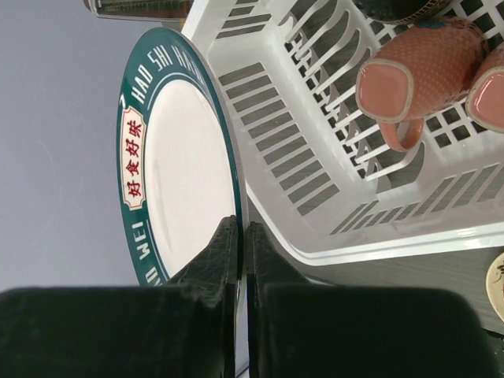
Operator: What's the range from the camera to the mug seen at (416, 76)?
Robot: roughly 25.1 centimeters
